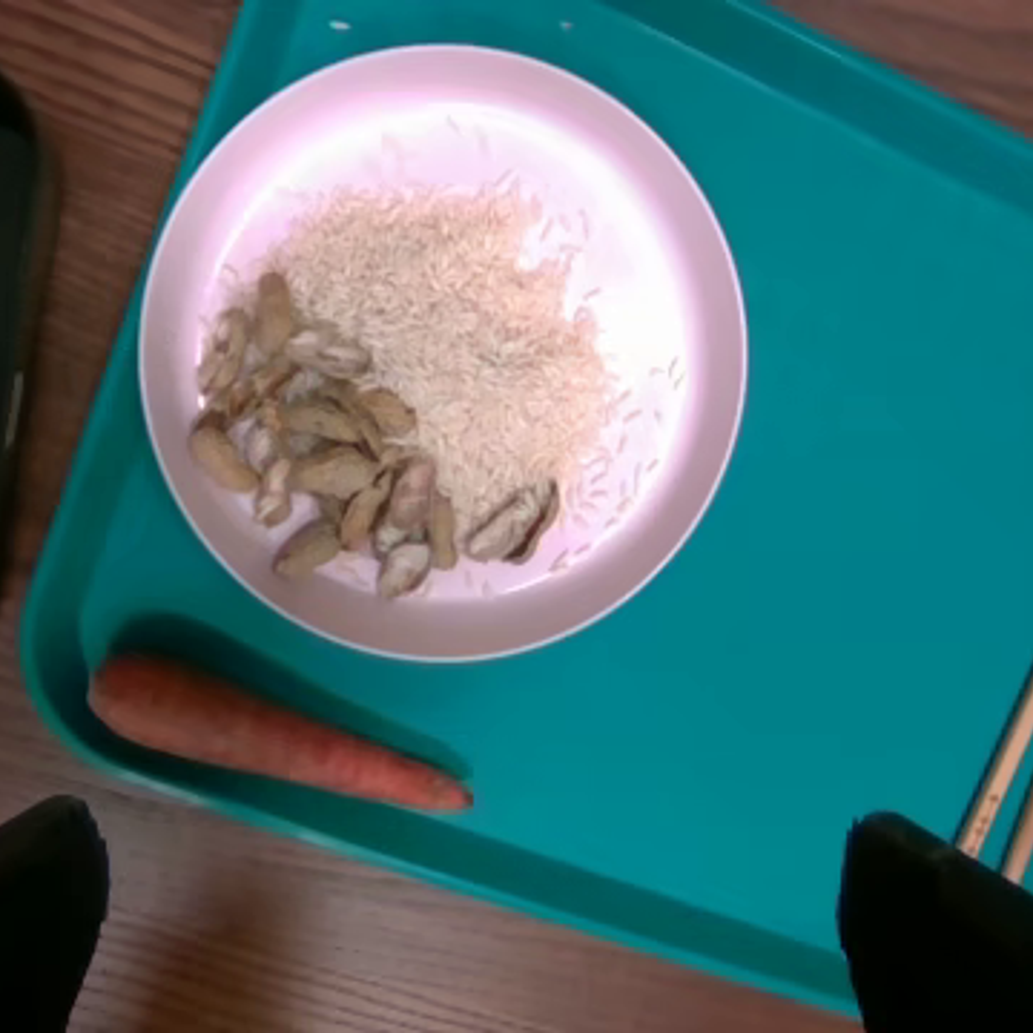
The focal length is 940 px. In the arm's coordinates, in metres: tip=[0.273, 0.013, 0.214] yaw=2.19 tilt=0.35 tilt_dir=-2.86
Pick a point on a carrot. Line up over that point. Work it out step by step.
Carrot: at (164, 704)
Going straight down, the gripper lands at: (395, 541)
Gap right in the picture ≈ -0.071 m
Gap up in the picture ≈ -0.049 m
Picture right, in the arm's axes = (cos(yaw), sin(yaw)) = (cos(2.19), sin(2.19)) = (-0.580, 0.814)
Picture up, in the arm's axes = (-sin(yaw), cos(yaw)) = (-0.814, -0.580)
Move = gap right × picture right + gap up × picture up = -0.071 × (-0.580, 0.814) + (-0.049) × (-0.814, -0.580) = (0.081, -0.029) m
Target = tip + move = (0.273, 0.013) + (0.081, -0.029) = (0.354, -0.016) m
Length of the move = √(0.081² + (-0.029)²) = 0.086 m
Lined up before moving (within 0.02 m)? 0.086 ≥ 0.02, so no
